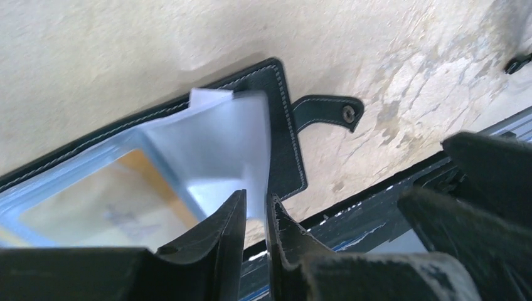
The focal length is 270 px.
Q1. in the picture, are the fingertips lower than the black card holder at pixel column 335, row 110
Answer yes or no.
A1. Yes

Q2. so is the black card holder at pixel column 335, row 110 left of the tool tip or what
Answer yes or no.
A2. No

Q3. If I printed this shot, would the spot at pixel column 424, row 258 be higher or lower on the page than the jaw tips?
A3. Lower

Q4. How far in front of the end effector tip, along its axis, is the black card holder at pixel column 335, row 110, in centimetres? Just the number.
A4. 4.5

